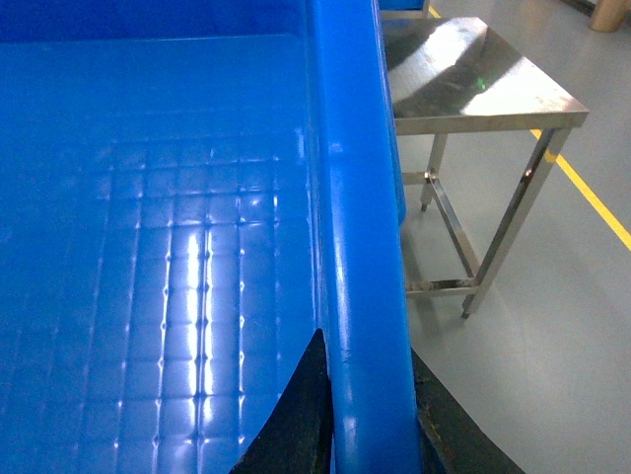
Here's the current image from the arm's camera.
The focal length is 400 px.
which of point (457,411) and point (236,453) does the camera see from farther away
Reply in plain English. Point (236,453) is more distant.
which of point (28,106) and point (337,176) does the camera see from farther away
Reply in plain English. Point (28,106) is more distant.
which of point (59,333) and point (323,204) does the camera see from farther away
Reply in plain English. Point (59,333) is more distant.
Camera-to-point (91,231) range? Reply in plain English. Estimated at 244mm.
